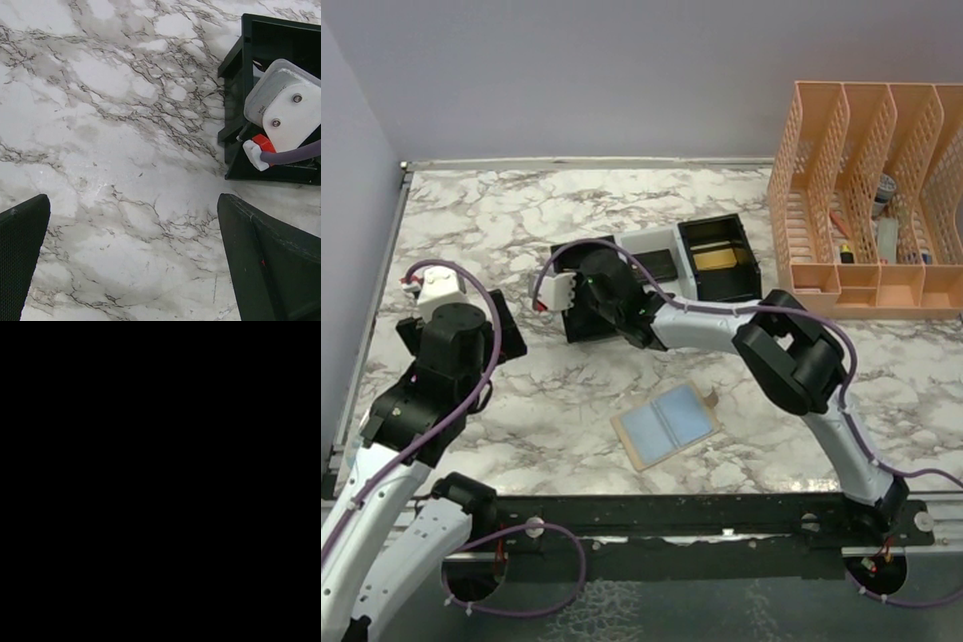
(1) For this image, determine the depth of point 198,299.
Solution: About 12.9 in
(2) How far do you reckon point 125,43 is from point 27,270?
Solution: About 12.9 in
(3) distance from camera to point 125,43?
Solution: About 14.9 in
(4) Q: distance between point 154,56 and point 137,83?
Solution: About 1.8 in
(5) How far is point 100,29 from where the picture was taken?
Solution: About 14.8 in
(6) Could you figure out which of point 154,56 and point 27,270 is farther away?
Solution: Point 154,56
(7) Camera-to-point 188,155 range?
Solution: About 14.2 in
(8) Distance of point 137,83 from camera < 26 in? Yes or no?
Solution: Yes
